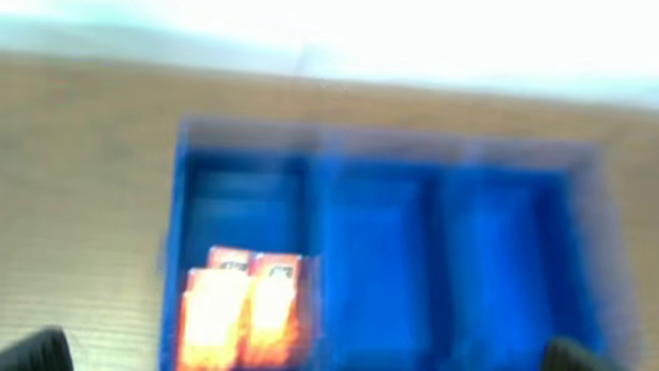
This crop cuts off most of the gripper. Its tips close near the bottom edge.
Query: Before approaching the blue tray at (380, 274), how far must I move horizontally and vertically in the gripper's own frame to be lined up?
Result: Shift 2.2 in to the right and 7.2 in down.
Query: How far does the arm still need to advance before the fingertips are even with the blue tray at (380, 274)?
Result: Approx. 10.8 in.
